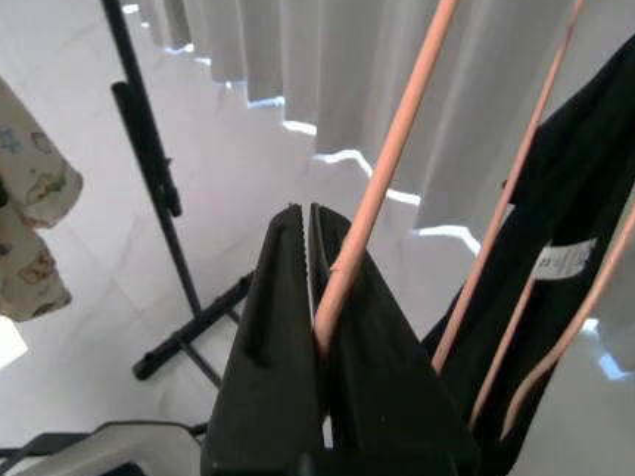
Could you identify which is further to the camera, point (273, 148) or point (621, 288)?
point (273, 148)

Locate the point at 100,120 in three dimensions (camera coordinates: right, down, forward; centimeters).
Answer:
(-78.4, -42.9, 165.9)

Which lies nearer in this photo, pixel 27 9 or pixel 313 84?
pixel 313 84

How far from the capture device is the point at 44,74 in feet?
5.90

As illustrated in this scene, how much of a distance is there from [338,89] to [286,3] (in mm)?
263

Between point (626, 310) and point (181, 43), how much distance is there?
1.69 metres

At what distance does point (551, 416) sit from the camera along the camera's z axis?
1.16m

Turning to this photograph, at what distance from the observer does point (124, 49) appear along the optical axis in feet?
1.97

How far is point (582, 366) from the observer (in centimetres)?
121.7

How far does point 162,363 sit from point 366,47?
3.077 feet

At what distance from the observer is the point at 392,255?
1.38 metres

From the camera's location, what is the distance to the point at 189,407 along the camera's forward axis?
3.655 ft

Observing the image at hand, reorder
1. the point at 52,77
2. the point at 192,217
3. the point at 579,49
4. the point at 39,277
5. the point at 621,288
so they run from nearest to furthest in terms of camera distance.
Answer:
the point at 39,277
the point at 579,49
the point at 621,288
the point at 192,217
the point at 52,77

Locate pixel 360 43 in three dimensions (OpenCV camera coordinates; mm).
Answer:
(103, -479, 1185)

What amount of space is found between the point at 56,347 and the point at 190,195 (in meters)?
0.58

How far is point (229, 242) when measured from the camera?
1.39 metres

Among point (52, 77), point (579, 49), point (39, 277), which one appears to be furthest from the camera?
point (52, 77)

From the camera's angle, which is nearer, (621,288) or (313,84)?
(621,288)

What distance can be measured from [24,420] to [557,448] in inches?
48.22

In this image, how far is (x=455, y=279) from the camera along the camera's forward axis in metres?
1.33

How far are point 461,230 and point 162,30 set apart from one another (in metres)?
1.34

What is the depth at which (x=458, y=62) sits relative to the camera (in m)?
1.01

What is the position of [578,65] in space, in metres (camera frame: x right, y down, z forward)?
(0.434, -0.289, 0.841)
